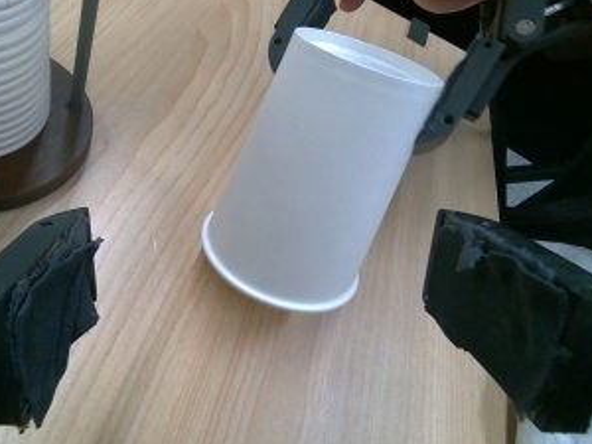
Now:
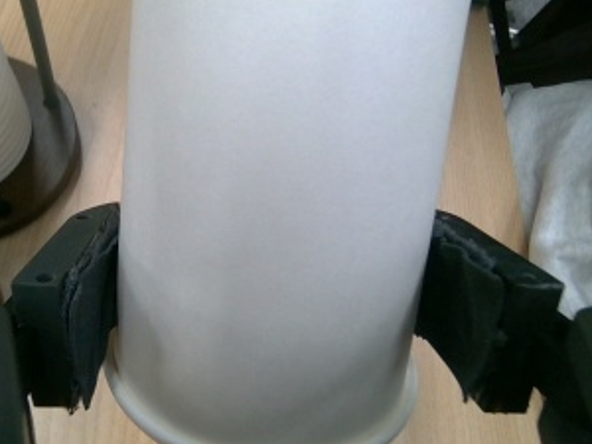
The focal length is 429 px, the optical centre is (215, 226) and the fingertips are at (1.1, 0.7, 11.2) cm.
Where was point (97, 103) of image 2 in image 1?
[117, 124]
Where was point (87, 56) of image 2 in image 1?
[123, 83]
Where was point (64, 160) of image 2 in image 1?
[66, 161]
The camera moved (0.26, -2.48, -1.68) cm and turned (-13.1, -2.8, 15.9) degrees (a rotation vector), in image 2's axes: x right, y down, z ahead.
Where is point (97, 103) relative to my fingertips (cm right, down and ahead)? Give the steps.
Match in image 1: (117, 124)
Lens distortion: small
Corrected for the turn = (117, 124) rotated by (13.1, 2.8, -15.9) degrees = (92, 47)
Disparity in y = 47 - 103 = -56 px
Pixels from centre = 47 - 226 = -179 px
Depth = (focal length * move down - pixels from centre * move ahead) / disparity = (429 * (-2.48) - (-179) * (-1.68)) / (-56) = (-1063.92 - 300.72) / (-56) = -1364.64 / (-56) = 24.4 cm
Right of the camera = (x - centre x) * depth / focal length = (97 - 215) * 24.4 / 429 = -6.7 cm
Down from the camera = (y - centre y) * depth / focal length = (103 - 226) * 24.4 / 429 = -7.0 cm
From the fingertips = (right, down, depth) - fingertips = (-6.7, -7.0, 24.4) - (1.1, 0.7, 11.2) = (-7.8, -7.7, 13.2) cm
Would closing now pinch that exact spot? no
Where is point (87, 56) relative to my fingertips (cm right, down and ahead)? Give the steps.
Match in image 1: (123, 83)
Lens distortion: small
Corrected for the turn = (123, 83) rotated by (13.1, 2.8, -15.9) degrees = (83, -1)
Disparity in y = -1 - 56 = -57 px
Pixels from centre = -1 - 226 = -227 px
Depth = (focal length * move down - pixels from centre * move ahead) / disparity = (429 * (-2.48) - (-227) * (-1.68)) / (-57) = (-1063.92 - 381.36) / (-57) = -1445.28 / (-57) = 25.4 cm
Right of the camera = (x - centre x) * depth / focal length = (87 - 215) * 25.4 / 429 = -7.6 cm
Down from the camera = (y - centre y) * depth / focal length = (56 - 226) * 25.4 / 429 = -10.1 cm
From the fingertips = (right, down, depth) - fingertips = (-7.6, -10.1, 25.4) - (1.1, 0.7, 11.2) = (-8.7, -10.8, 14.2) cm
Would closing now pinch that exact spot? no
